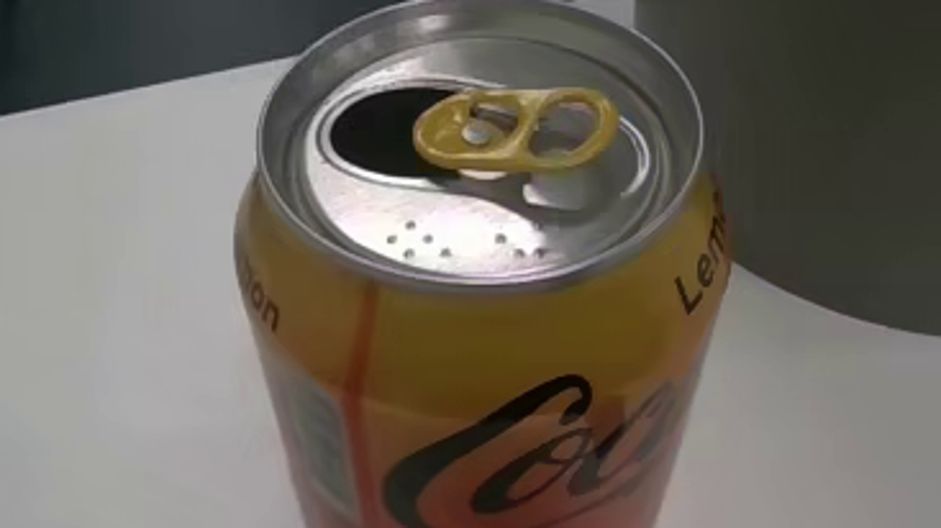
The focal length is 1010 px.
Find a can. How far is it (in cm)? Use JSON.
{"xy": [480, 372], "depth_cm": 11.3}
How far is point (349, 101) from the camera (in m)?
0.129
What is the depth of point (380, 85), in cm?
13.1
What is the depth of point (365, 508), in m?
0.140
